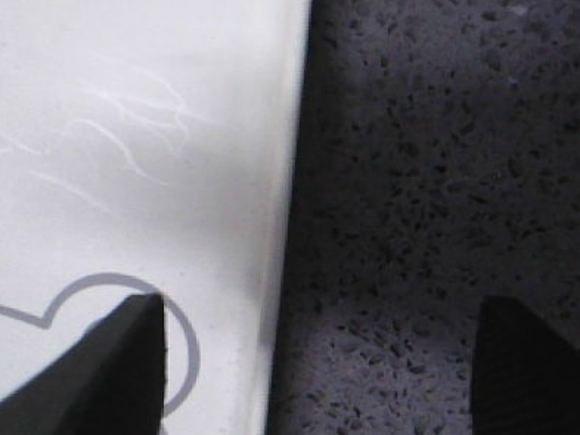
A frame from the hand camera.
Prompt: I want to know how far point (267,320) is from the camera. Report lengths in metres.
Response: Around 0.164 m.

Prompt: How far from the camera would you say point (84,418) is, in metres?
Response: Around 0.083 m.

Prompt: how far point (140,226) from point (298,392)
Report lengths in metres.
Response: Around 0.052 m.

Prompt: From where this photo was taken, how far away is point (310,193), in metres?
Response: Around 0.154 m.

